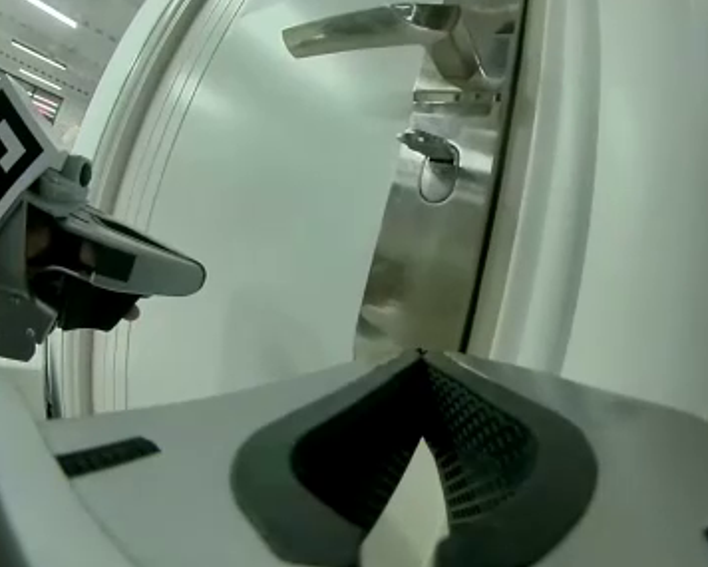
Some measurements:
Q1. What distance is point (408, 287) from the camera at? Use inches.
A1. 7.2 inches

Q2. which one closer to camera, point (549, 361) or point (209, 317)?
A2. Point (549, 361)

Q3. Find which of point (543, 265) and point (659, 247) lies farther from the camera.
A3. Point (543, 265)

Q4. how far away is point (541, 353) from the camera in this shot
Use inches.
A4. 4.7 inches

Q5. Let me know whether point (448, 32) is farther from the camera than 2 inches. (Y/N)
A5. Y

